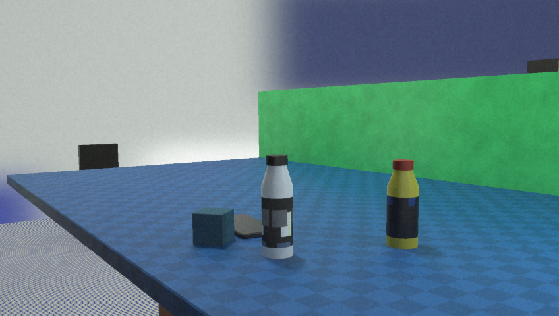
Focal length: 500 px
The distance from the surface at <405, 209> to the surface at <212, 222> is 11.1 inches.
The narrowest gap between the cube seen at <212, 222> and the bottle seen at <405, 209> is 9.2 inches.
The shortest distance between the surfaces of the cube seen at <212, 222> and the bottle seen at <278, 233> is 2.8 inches.
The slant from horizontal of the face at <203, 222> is 90°.
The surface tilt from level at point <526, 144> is 90°.
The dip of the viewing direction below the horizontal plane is 5°.
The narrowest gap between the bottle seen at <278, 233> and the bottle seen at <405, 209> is 5.7 inches.
